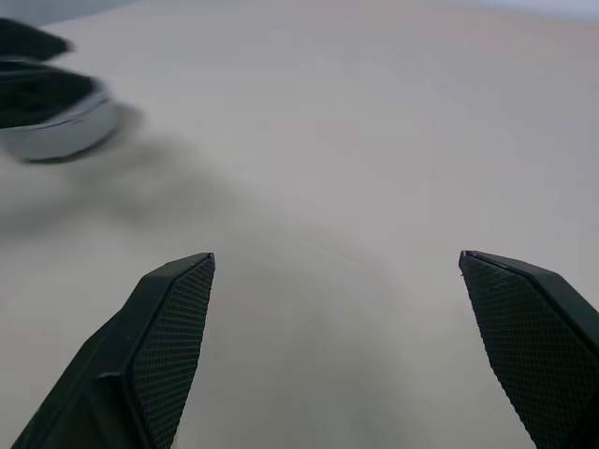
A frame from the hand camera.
excess range of the lid at (58, 128) relative to pixel (176, 305) (meters): 0.167
pixel (478, 320) depth (meters): 0.093
pixel (182, 260) depth (from camera) (meters): 0.093
viewer distance to pixel (65, 160) (meters): 0.269
pixel (485, 264) distance from viewpoint (meters): 0.090
sensor-to-pixel (498, 347) distance (meters): 0.084
lens-to-pixel (540, 334) distance (meters): 0.069
pixel (176, 305)–the lid at (58, 128) distance (meters): 0.227
